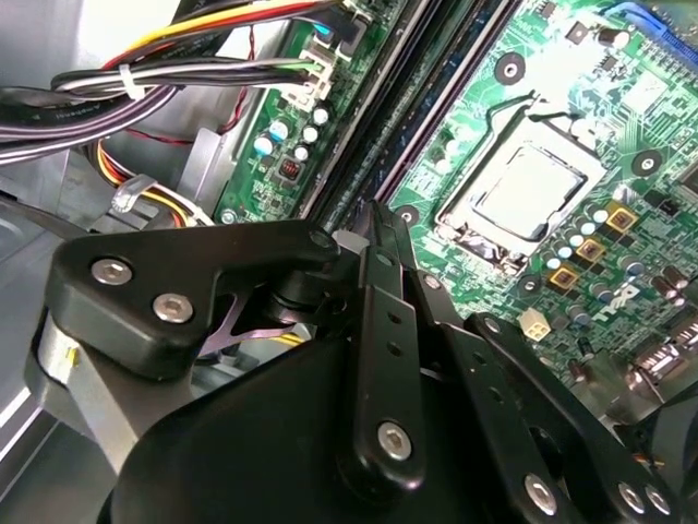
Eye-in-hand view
Please report the distance between the lens and the square silver processor at (529, 192).
Answer: I'd estimate 19.0 cm.
the square silver processor at (529, 192) how wide
Answer: Close to 3.7 cm.
